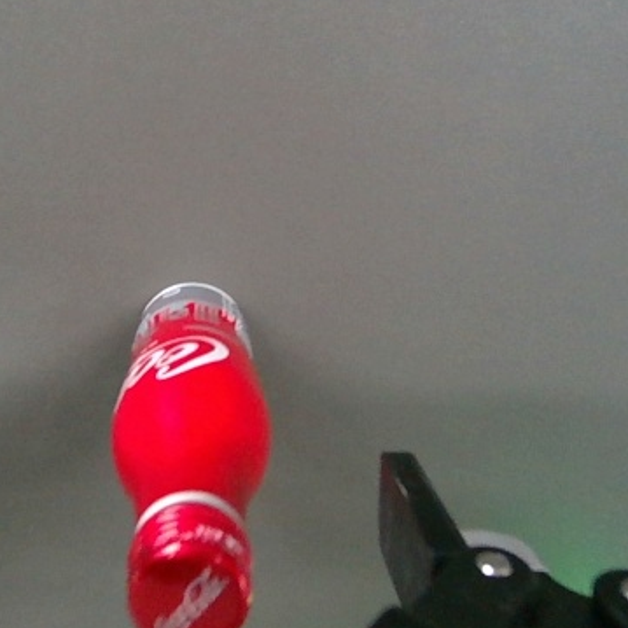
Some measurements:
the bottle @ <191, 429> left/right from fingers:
Right 3 mm.
